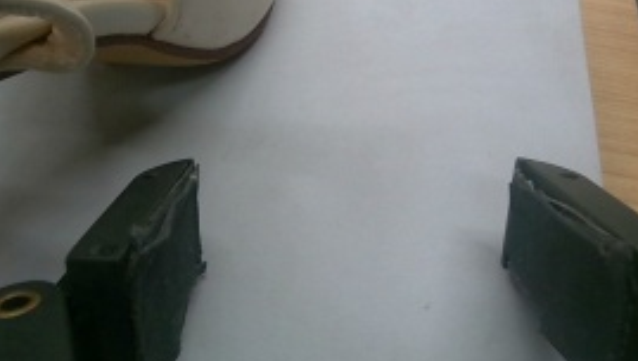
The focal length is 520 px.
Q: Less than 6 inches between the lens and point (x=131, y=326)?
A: yes
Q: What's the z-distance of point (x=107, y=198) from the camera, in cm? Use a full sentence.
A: The z-distance from the camera to point (x=107, y=198) is 11.7 centimeters.
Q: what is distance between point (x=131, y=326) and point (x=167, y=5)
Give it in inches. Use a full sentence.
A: Taking depth into account, point (x=131, y=326) and point (x=167, y=5) are 2.7 inches apart.
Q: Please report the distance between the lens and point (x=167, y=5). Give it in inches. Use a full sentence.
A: In camera coordinates, point (x=167, y=5) has a depth of 4.1 inches.
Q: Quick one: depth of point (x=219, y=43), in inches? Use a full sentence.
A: Seen from the camera, point (x=219, y=43) lies at a depth of 5.1 inches.
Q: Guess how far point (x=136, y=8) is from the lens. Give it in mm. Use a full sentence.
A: Looking through the camera, point (x=136, y=8) is about 98 millimeters away.
